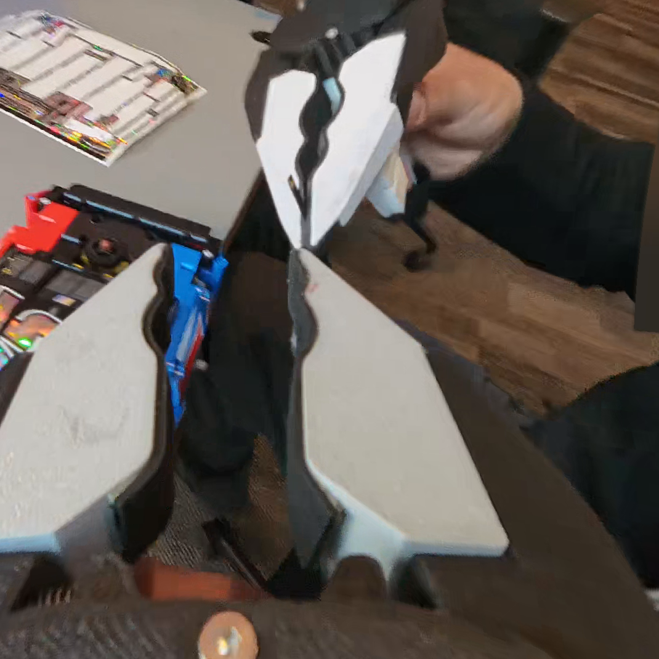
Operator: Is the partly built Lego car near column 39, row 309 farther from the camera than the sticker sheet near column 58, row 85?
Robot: no
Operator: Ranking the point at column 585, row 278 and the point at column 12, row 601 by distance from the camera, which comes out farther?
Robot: the point at column 585, row 278
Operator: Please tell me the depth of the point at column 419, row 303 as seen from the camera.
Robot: 1.407 meters
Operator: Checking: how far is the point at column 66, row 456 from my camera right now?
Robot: 0.069 meters
